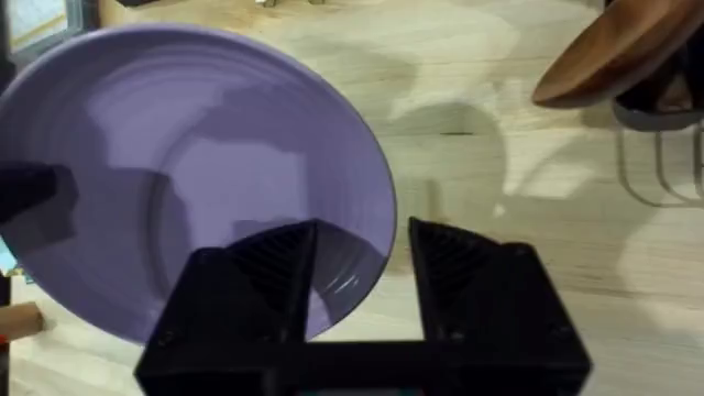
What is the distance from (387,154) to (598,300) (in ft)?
0.738

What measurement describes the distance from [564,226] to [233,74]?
294 mm

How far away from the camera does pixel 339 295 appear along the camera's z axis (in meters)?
0.206

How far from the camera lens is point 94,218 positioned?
20.7 centimetres

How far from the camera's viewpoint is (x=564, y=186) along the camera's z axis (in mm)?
340

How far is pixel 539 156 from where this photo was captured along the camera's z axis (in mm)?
349

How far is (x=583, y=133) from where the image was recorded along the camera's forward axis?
335mm

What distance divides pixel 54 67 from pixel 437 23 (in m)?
0.326

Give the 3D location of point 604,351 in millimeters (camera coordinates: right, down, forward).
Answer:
(201, 130, 327)

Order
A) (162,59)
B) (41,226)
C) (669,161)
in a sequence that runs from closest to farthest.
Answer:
(162,59), (41,226), (669,161)

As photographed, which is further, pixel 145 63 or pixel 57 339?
pixel 57 339

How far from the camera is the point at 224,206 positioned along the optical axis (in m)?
0.220

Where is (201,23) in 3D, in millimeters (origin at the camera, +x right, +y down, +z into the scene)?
(-204, -222, 529)

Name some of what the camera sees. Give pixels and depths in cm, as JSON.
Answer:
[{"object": "brown plate", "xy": [616, 50], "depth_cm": 12.8}]

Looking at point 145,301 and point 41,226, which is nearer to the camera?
point 41,226

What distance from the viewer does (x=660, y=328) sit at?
1.020ft

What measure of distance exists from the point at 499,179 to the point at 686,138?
138 mm

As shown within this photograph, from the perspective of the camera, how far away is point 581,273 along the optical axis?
1.097 feet
